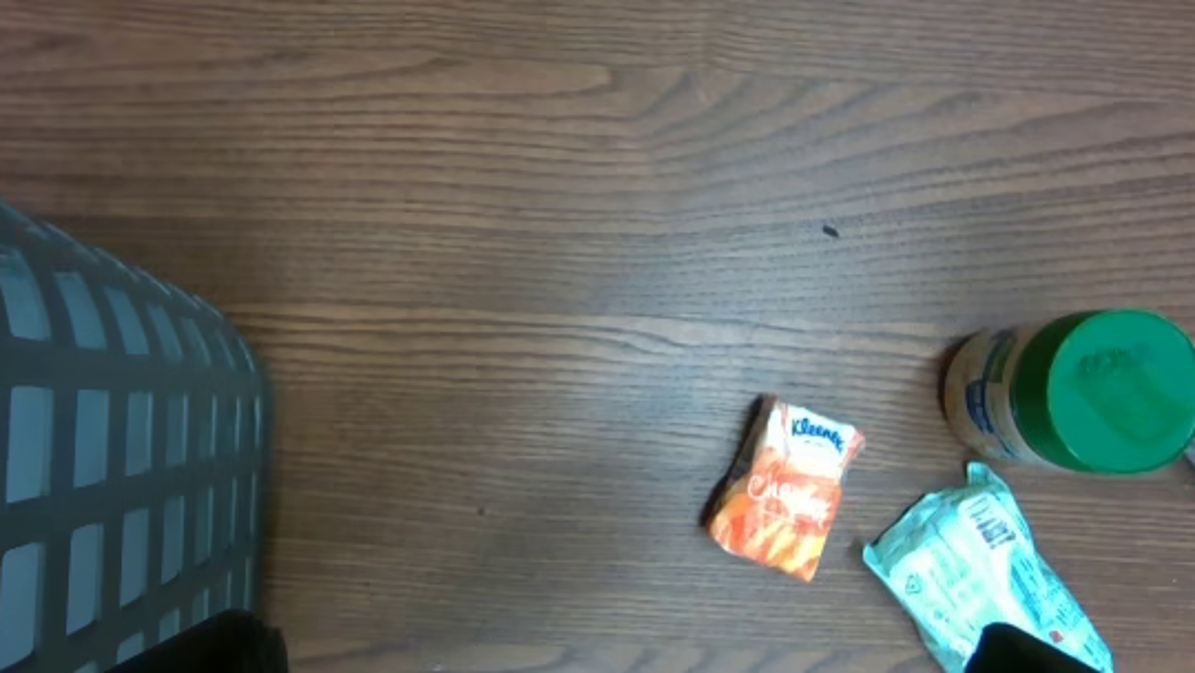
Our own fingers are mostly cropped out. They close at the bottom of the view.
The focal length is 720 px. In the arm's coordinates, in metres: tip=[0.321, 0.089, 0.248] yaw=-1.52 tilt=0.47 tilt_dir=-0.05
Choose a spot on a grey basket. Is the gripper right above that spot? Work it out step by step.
Grey basket: at (94, 401)
Spot straight below the gripper: (591, 477)
Offset right in the image: about -0.136 m
Offset up in the image: about 0.034 m
Image right, in the arm's axes = (cos(yaw), sin(yaw)) = (cos(-1.52), sin(-1.52)) = (0.051, -0.999)
Image up, in the arm's axes = (-sin(yaw), cos(yaw)) = (0.999, 0.051)
Move = offset right * image right + offset up * image up = -0.136 * (0.051, -0.999) + 0.034 * (0.999, 0.051) = (0.027, 0.138) m
New position = tip + move = (0.321, 0.089) + (0.027, 0.138) = (0.348, 0.227) m
Distance to move = sqrt(0.027^2 + 0.138^2) = 0.141 m
Lined up (within 0.02 m)? 0.141 >= 0.02, so no
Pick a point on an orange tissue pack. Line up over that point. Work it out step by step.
Orange tissue pack: at (782, 488)
Spot straight below the gripper: (591, 477)
Offset right in the image: about 0.086 m
Offset up in the image: about -0.001 m
Image right, in the arm's axes = (cos(yaw), sin(yaw)) = (cos(-1.52), sin(-1.52)) = (0.051, -0.999)
Image up, in the arm's axes = (-sin(yaw), cos(yaw)) = (0.999, 0.051)
Move = offset right * image right + offset up * image up = 0.086 * (0.051, -0.999) + (-0.001) * (0.999, 0.051) = (0.003, -0.086) m
New position = tip + move = (0.321, 0.089) + (0.003, -0.086) = (0.324, 0.003) m
Distance to move = sqrt(0.003^2 + (-0.086)^2) = 0.086 m
Lined up already (within 0.02 m)? 0.086 >= 0.02, so no
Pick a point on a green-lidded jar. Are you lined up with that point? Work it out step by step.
Green-lidded jar: at (1076, 390)
Spot straight below the gripper: (591, 477)
Offset right in the image: about 0.186 m
Offset up in the image: about 0.042 m
Image right, in the arm's axes = (cos(yaw), sin(yaw)) = (cos(-1.52), sin(-1.52)) = (0.051, -0.999)
Image up, in the arm's axes = (-sin(yaw), cos(yaw)) = (0.999, 0.051)
Move = offset right * image right + offset up * image up = 0.186 * (0.051, -0.999) + 0.042 * (0.999, 0.051) = (0.051, -0.184) m
New position = tip + move = (0.321, 0.089) + (0.051, -0.184) = (0.372, -0.095) m
Distance to move = sqrt(0.051^2 + (-0.184)^2) = 0.191 m
Lined up (within 0.02 m)? 0.191 >= 0.02, so no
